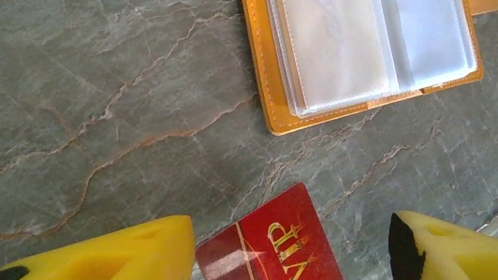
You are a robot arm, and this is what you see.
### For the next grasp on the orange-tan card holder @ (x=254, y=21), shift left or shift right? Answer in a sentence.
To bring the tool in line with the orange-tan card holder @ (x=254, y=21), nudge it left.

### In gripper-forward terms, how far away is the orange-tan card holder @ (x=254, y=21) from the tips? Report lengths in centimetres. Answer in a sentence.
The approach depth from the fingertips to the orange-tan card holder @ (x=254, y=21) is about 7.8 centimetres.

